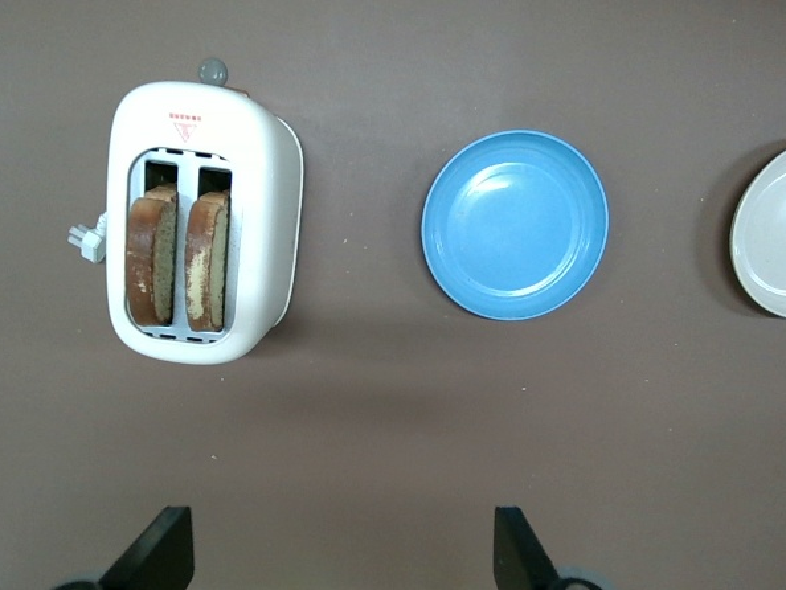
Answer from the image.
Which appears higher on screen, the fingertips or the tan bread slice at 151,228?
the tan bread slice at 151,228
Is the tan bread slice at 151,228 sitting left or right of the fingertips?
left
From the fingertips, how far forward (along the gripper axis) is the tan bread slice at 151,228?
8.2 in
